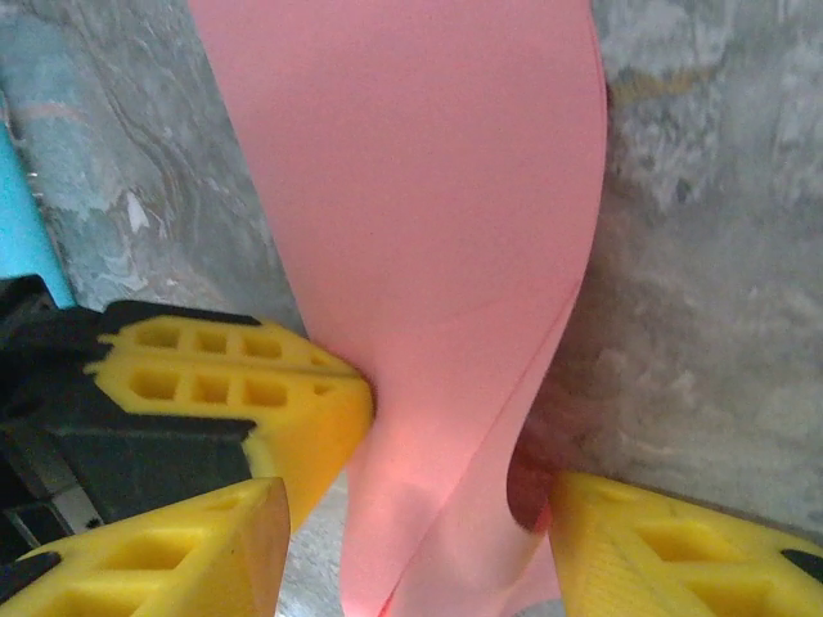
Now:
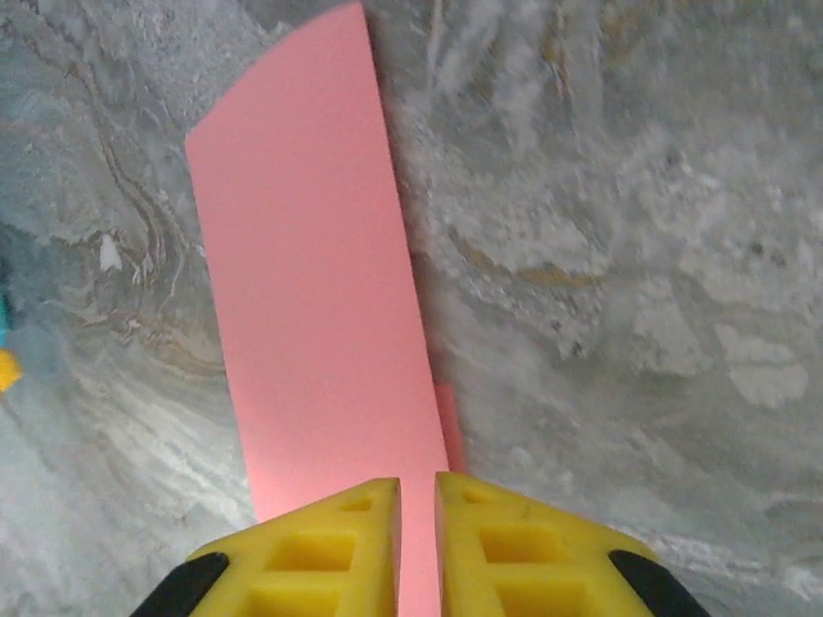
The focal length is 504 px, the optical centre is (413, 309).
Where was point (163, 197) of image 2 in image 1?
[169, 134]
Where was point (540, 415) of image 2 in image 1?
[637, 299]
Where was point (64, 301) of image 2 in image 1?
[112, 273]
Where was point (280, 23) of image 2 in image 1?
out of view
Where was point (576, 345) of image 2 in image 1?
[682, 183]
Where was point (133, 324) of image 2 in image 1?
[169, 283]
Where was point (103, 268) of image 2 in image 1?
[134, 229]
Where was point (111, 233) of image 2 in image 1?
[133, 190]
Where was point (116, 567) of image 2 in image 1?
hidden
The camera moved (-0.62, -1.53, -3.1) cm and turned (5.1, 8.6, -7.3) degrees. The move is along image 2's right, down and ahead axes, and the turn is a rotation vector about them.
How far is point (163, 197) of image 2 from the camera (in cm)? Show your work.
Match in image 1: (169, 134)
Lens distortion: small
Corrected for the turn = (169, 134) rotated by (-5.1, -8.6, 7.3) degrees = (101, 135)
Shift in x = 101 − 163 = -62 px
Pixels from centre = 101 − 413 = -312 px
Depth = (focal length × move right − pixels from centre × move ahead) ÷ shift = (504 × (-0.62) − (-312) × (-3.1)) ÷ (-62) = (-312.48 − 967.2) ÷ (-62) = -1279.68 ÷ (-62) = 20.6 cm
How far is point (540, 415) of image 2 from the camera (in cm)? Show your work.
Match in image 1: (637, 299)
Lens distortion: small
Corrected for the turn = (637, 299) rotated by (-5.1, -8.6, 7.3) degrees = (549, 366)
Shift in y = 366 − 415 = -49 px
Pixels from centre = 366 − 309 = 57 px
Depth = (focal length × move down − pixels from centre × move ahead) ÷ shift = (504 × (-1.53) − 57 × (-3.1)) ÷ (-49) = (-771.12 − (-176.7)) ÷ (-49) = -594.42 ÷ (-49) = 12.1 cm
